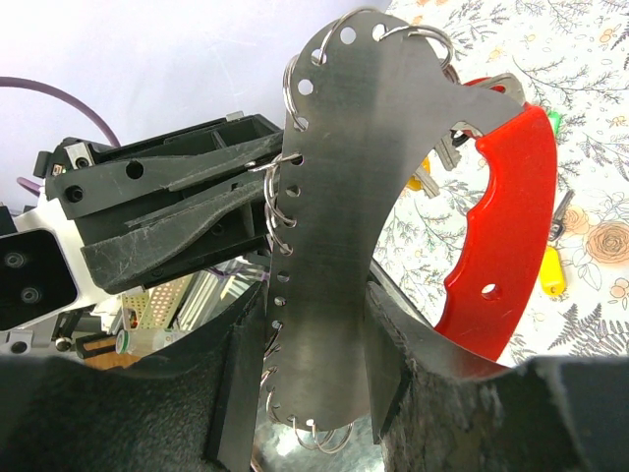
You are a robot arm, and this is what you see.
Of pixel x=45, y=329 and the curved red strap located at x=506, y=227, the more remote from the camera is pixel x=45, y=329.
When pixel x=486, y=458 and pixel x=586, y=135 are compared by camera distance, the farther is pixel x=586, y=135.
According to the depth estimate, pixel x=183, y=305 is 38.8 inches from the camera.
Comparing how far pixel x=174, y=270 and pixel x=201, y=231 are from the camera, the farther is pixel x=174, y=270.
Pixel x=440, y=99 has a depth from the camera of 4.3 inches.
